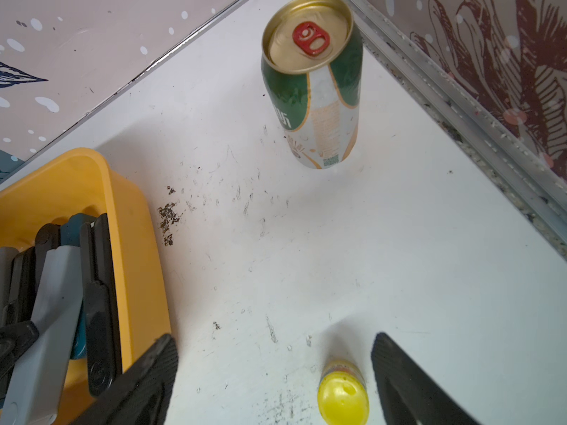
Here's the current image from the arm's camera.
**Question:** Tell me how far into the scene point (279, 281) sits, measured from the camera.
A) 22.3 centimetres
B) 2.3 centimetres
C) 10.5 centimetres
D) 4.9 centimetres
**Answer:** A)

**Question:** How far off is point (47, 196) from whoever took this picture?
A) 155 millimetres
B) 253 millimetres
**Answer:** B)

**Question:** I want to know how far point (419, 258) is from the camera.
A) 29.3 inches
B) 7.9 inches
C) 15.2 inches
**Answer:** B)

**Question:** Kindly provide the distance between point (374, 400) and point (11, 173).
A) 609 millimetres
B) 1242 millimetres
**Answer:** A)

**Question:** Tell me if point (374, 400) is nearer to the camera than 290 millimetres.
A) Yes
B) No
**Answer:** A)

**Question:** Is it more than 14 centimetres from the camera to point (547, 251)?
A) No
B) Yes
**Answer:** B)

